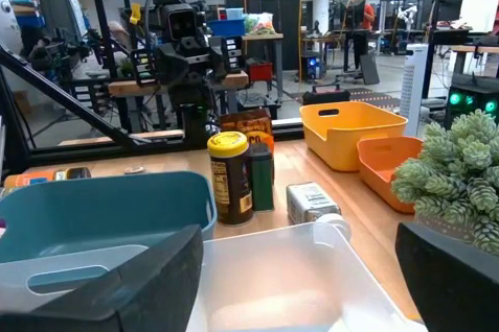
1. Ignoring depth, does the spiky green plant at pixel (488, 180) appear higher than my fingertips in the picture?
Yes.
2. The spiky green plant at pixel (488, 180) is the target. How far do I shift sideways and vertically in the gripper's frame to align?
Move 6.9 in to the right and 1.5 in down.
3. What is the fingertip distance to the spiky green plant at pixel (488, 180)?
I estimate 9.8 in.
